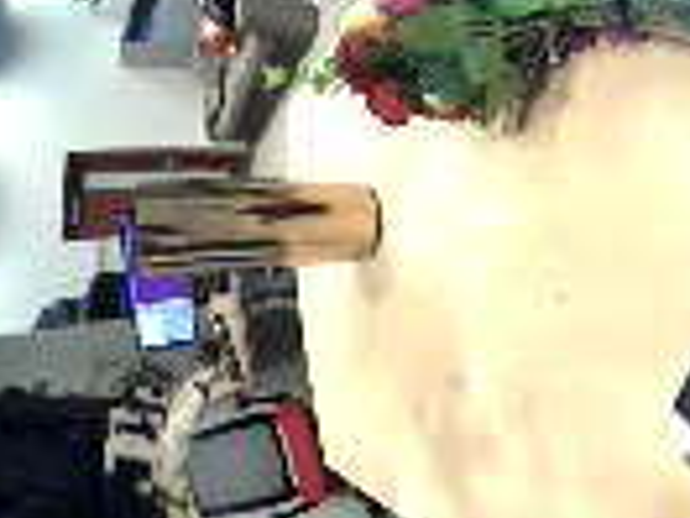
The real-world distance between the spot at pixel (x=154, y=332) and the spot at pixel (x=624, y=112) is approximately 2.29 metres.
The spot at pixel (x=687, y=96) sits 0.17 metres from the camera.
The depth of the spot at pixel (x=279, y=117) is 3.30 metres.
In camera coordinates, the spot at pixel (x=154, y=54) has a depth of 3.71 metres.
